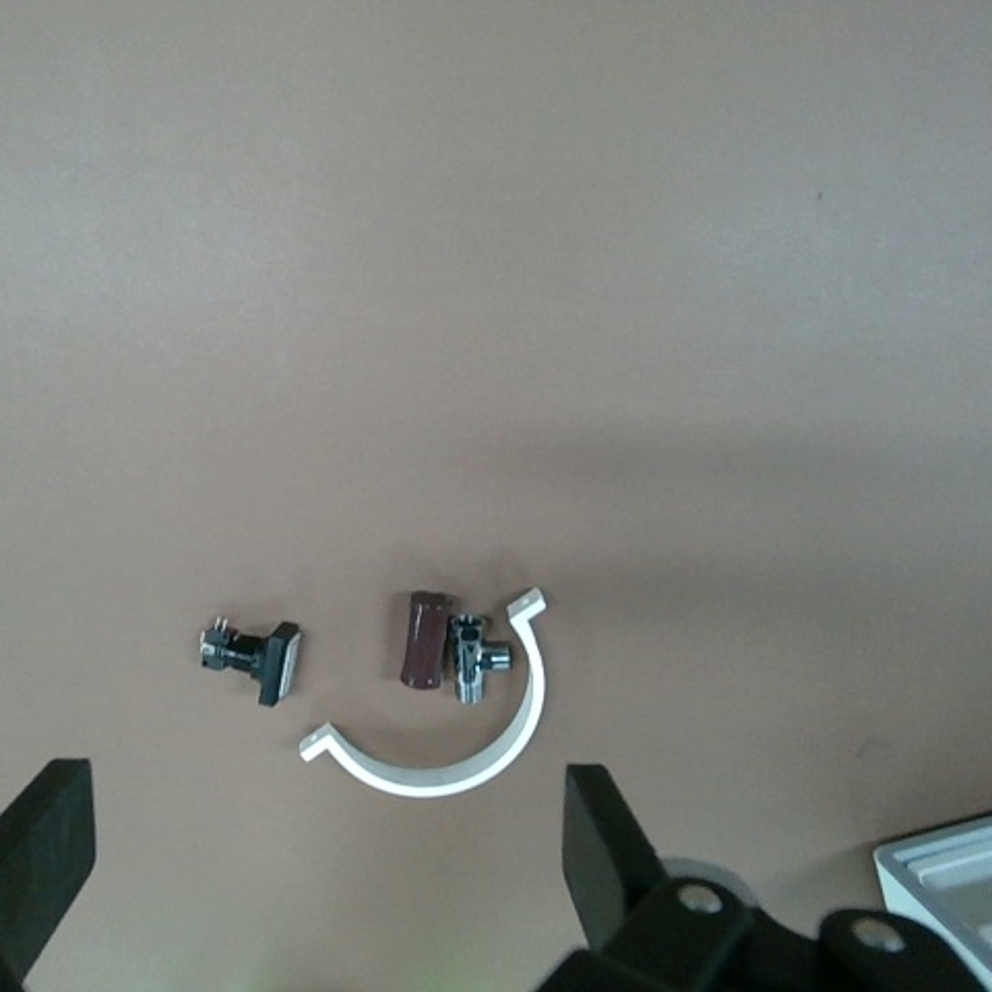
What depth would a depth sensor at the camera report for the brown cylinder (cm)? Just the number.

52.7

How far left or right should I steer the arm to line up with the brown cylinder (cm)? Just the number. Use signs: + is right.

+4.3

